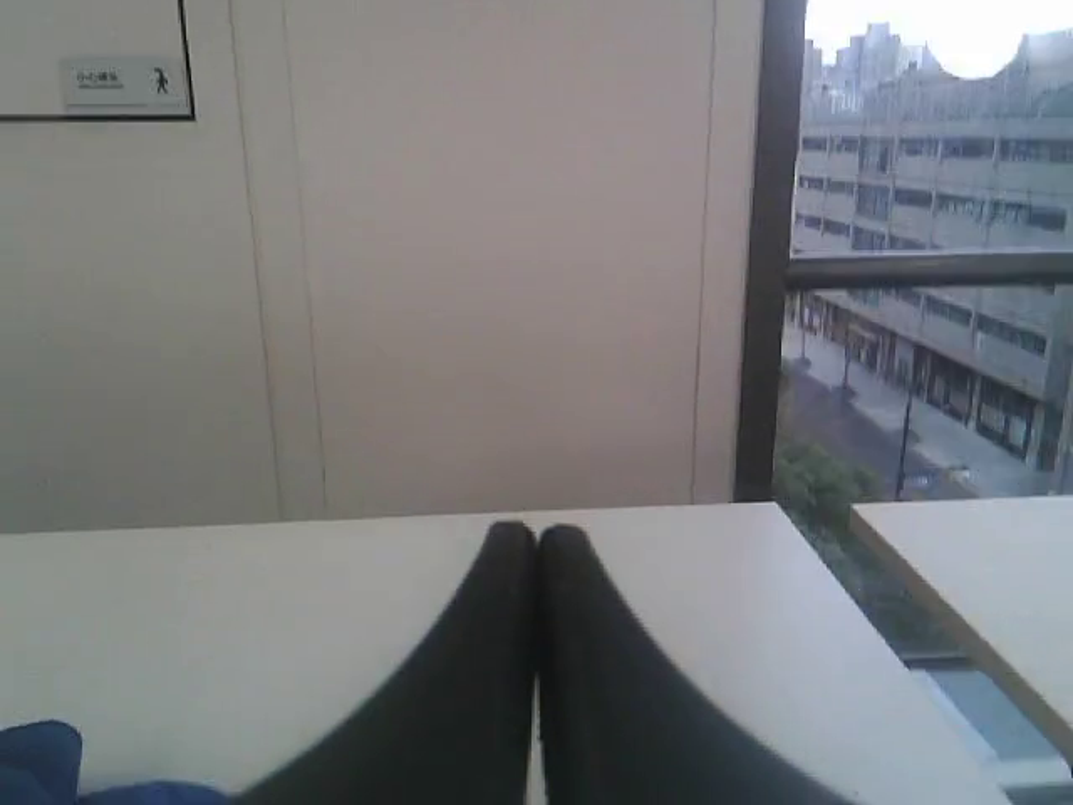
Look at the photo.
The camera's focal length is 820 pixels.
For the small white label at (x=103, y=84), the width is 5 centimetres.
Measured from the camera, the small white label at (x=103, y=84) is 79 centimetres away.
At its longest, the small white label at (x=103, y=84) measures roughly 11 centimetres.
